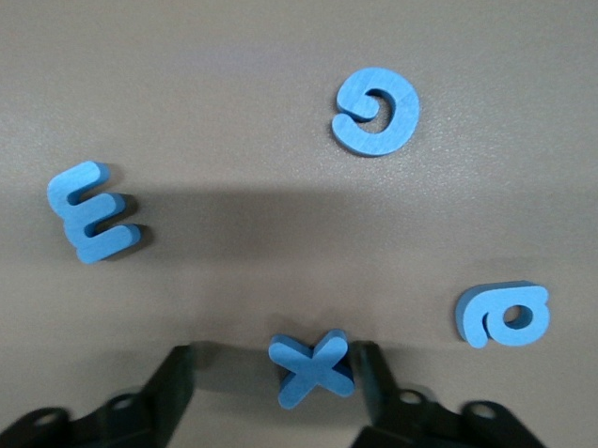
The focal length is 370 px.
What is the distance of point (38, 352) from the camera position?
0.154 meters

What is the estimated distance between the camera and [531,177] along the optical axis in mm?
138

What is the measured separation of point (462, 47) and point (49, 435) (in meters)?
0.181

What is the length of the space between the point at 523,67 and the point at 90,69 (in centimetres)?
16.4

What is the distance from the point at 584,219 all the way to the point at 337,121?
103mm

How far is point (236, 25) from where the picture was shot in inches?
5.37

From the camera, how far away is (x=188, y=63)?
139mm

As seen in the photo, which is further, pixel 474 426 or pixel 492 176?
pixel 492 176

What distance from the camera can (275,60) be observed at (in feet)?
0.451

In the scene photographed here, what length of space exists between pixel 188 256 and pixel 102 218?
36 millimetres

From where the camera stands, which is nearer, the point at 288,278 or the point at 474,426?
the point at 474,426

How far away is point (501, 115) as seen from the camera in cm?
13.6

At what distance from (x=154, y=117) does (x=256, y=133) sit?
40 mm

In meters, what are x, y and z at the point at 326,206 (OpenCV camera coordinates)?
(0.011, -0.007, 0.143)

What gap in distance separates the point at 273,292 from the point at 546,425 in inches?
4.97

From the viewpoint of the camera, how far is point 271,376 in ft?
0.499

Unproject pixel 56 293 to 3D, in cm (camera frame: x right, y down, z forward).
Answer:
(-10.1, 2.9, 15.1)

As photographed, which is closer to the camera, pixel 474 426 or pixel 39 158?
pixel 474 426

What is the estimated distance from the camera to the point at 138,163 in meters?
0.144

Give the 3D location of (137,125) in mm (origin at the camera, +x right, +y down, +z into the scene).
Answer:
(-63, -39, 142)

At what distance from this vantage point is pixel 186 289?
149mm
